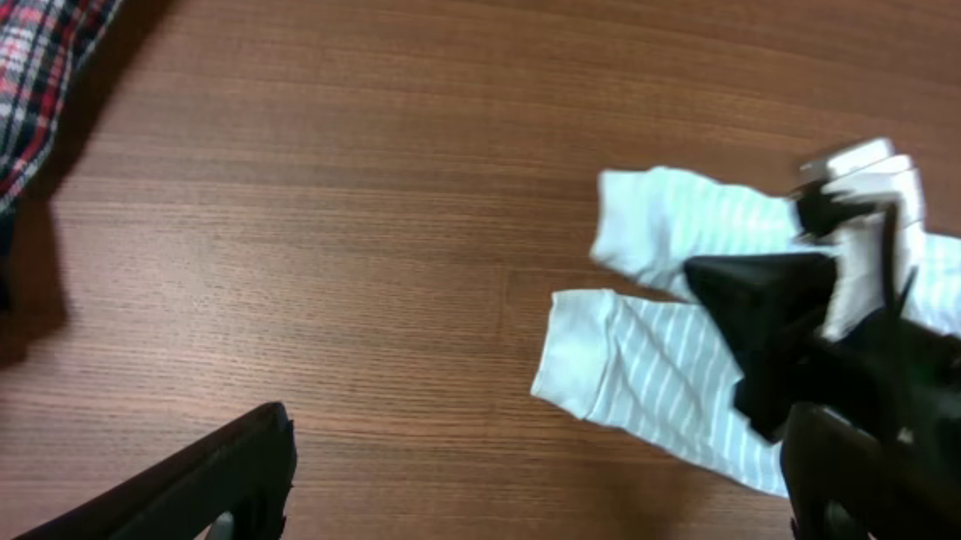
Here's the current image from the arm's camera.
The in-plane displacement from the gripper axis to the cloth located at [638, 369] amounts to 6cm to the right and 14cm down.
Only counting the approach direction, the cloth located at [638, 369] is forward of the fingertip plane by 18cm.
